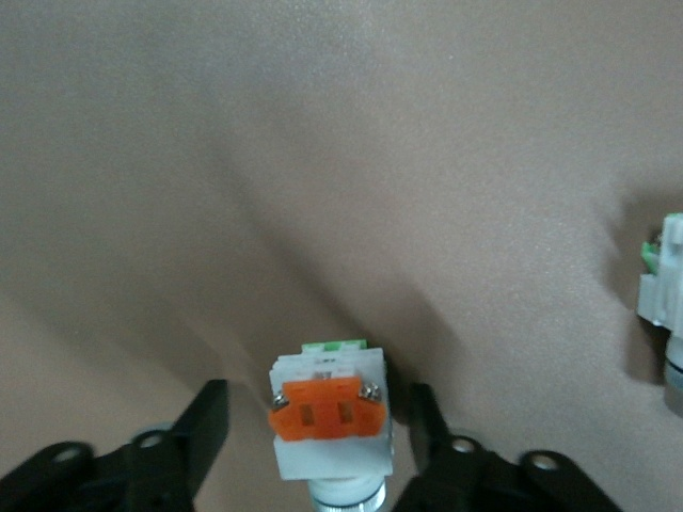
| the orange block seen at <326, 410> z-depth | 4.9in |
